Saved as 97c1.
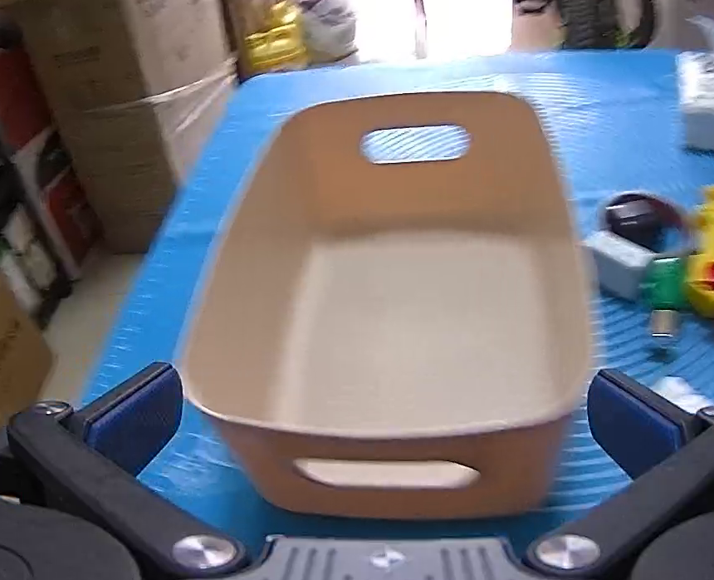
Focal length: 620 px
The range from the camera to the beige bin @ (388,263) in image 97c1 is 47.9 centimetres.
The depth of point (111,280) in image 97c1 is 123.8 centimetres.
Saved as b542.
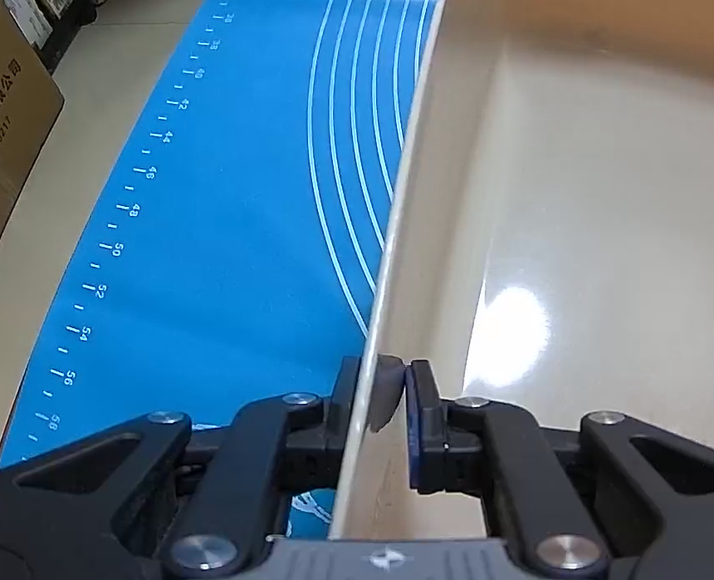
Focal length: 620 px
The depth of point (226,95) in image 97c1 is 128.6 centimetres.
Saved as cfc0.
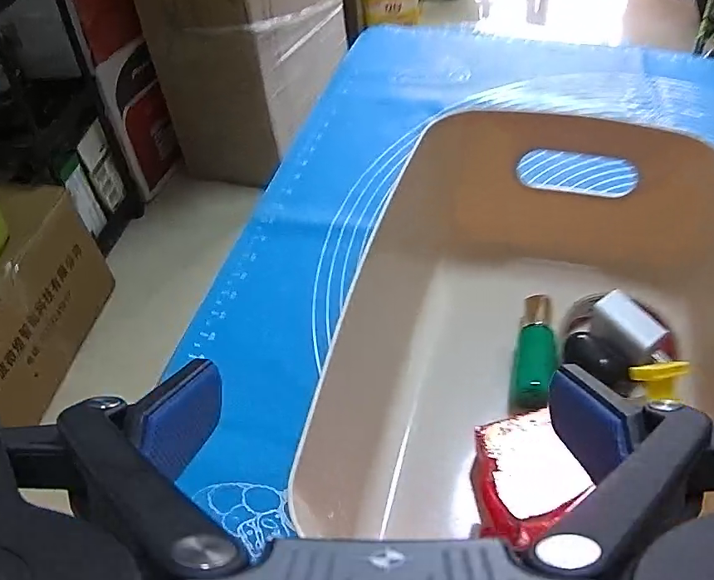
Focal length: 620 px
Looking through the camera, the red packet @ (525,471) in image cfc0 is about 27.7 centimetres away.
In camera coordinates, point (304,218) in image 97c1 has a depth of 48.4 centimetres.
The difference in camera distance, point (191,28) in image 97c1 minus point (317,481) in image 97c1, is 83.7 centimetres.
